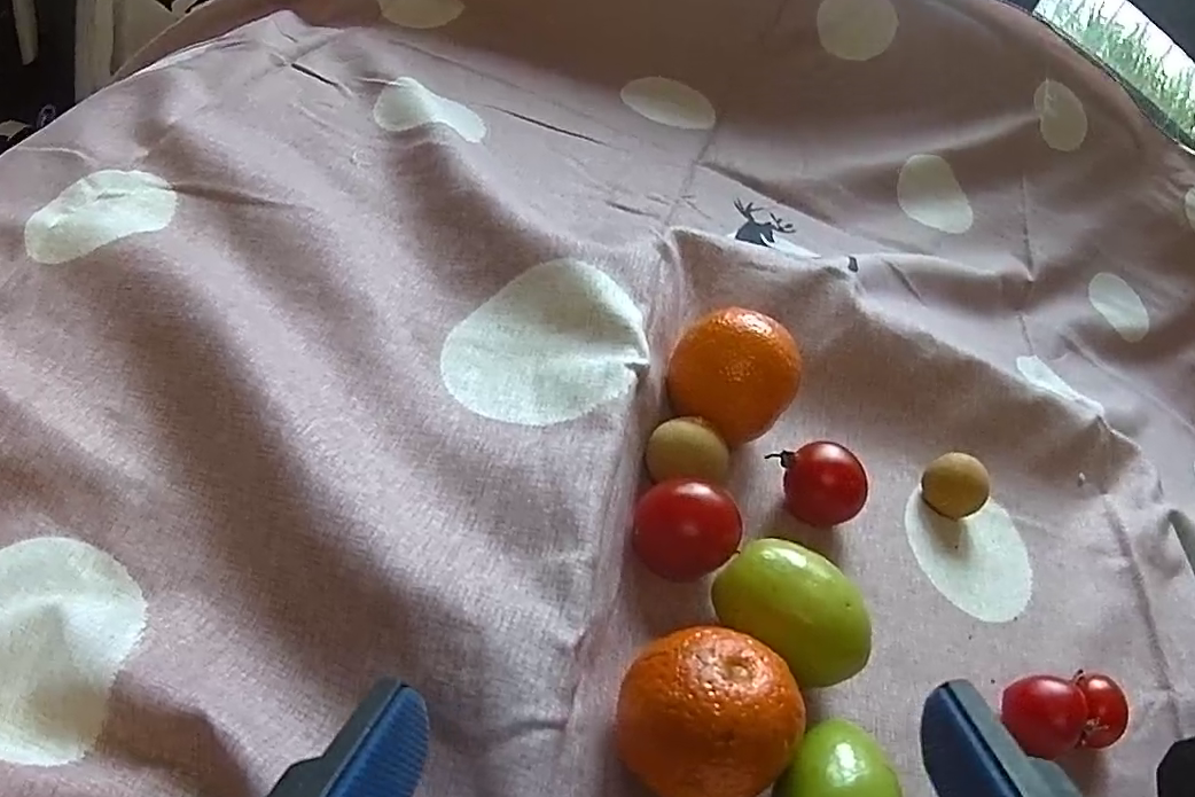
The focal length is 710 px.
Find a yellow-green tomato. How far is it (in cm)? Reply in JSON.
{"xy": [778, 592], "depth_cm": 17.7}
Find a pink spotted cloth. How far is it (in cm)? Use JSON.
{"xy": [255, 395], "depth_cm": 15.7}
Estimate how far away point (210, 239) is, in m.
0.206
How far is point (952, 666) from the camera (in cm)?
22.5
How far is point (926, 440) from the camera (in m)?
0.291
